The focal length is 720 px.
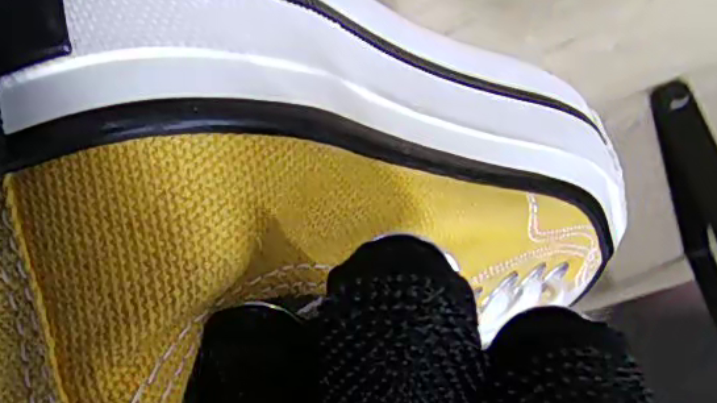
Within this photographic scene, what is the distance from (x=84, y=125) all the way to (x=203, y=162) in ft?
0.059

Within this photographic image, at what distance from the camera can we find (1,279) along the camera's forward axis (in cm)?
9.0

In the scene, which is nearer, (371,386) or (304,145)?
(371,386)

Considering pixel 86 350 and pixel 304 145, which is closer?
pixel 86 350

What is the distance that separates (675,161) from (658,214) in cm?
10.0

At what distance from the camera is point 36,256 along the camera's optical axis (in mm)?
91

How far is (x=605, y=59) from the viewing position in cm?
35.0

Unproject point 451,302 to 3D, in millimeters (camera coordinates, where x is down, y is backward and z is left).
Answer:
(13, -98, -12)

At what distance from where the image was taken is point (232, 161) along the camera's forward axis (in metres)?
0.110

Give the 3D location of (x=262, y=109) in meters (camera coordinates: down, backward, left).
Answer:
(-0.014, -0.115, 0.015)

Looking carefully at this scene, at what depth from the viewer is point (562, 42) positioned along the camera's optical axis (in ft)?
1.103

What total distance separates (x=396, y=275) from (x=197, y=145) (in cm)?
3.5

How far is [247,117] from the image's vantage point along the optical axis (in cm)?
11.3

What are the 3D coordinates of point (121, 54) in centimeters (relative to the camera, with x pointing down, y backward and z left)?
(-2.1, -10.1, 3.4)

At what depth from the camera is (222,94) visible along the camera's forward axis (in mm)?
110

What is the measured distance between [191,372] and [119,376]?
13 millimetres

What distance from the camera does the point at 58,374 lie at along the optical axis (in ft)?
0.297

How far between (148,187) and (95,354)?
0.025 metres

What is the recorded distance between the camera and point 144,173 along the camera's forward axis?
0.100 m

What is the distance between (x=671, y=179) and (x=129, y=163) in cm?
37.7
